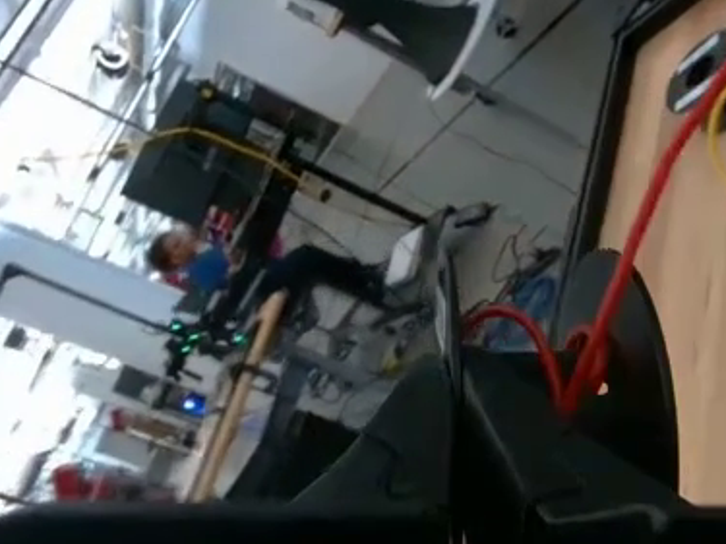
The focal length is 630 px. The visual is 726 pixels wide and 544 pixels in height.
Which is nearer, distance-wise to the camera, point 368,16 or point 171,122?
point 368,16

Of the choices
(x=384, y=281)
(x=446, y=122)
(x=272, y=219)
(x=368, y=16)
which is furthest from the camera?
(x=446, y=122)

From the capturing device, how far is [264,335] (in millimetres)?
2311

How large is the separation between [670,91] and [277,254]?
99.91 inches

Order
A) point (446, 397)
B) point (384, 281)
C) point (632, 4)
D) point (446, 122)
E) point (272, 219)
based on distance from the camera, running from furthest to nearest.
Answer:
point (446, 122), point (384, 281), point (272, 219), point (632, 4), point (446, 397)

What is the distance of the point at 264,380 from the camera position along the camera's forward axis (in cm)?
241.9

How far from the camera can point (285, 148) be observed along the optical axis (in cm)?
270.9

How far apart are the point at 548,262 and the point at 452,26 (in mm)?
830

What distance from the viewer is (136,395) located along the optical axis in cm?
320.6

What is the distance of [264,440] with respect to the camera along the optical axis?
8.221 feet

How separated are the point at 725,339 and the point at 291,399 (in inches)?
90.12

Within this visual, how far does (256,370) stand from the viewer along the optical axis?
228.0 centimetres

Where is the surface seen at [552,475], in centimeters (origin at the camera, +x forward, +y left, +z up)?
(6.1, -1.9, -2.0)

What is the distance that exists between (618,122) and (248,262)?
7.689ft

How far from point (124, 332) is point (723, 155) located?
9.700ft

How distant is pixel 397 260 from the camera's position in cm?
317.4

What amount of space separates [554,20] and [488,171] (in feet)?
2.755

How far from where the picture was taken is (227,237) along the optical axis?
280.5cm

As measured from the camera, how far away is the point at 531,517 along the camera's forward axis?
0.060 metres

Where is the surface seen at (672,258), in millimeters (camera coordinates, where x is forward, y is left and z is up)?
(445, -226, 10)

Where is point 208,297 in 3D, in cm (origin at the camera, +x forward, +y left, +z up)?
(271.8, 65.9, -10.7)

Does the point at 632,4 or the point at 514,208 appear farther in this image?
the point at 514,208
